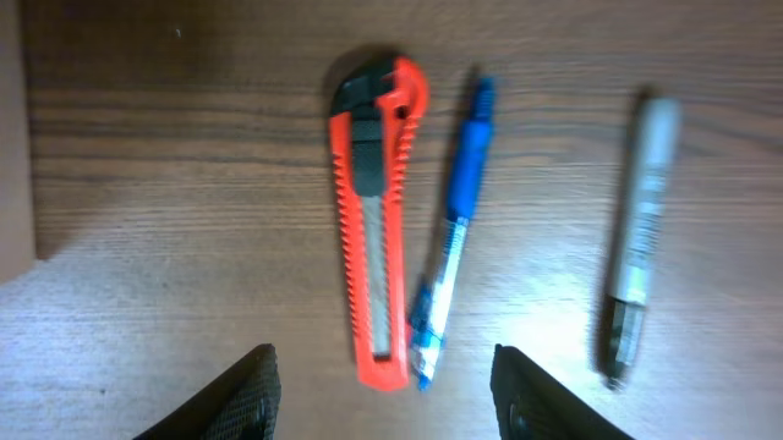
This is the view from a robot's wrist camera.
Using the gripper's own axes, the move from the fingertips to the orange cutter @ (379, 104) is 4 millimeters to the left, 48 millimeters up and 85 millimeters forward.
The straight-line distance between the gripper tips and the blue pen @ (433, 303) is 91 millimeters.
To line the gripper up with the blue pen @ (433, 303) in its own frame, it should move 21 millimeters to the right and 41 millimeters down.
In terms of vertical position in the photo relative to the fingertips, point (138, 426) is further down.
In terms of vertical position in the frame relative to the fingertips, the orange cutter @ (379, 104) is further up.
